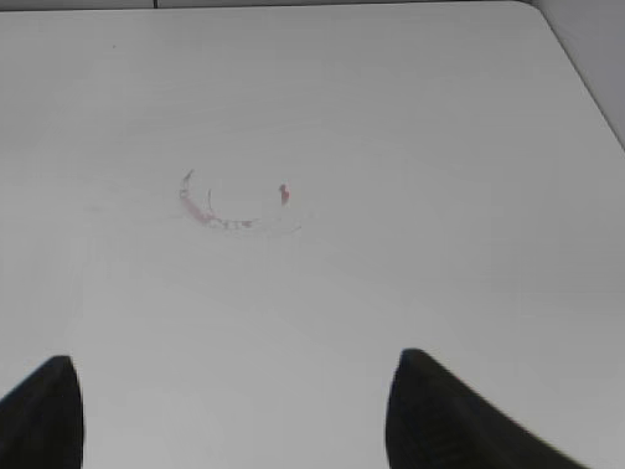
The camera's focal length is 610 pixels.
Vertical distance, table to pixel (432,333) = 0.0 centimetres
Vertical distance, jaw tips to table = 21.2 centimetres
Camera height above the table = 32.3 centimetres
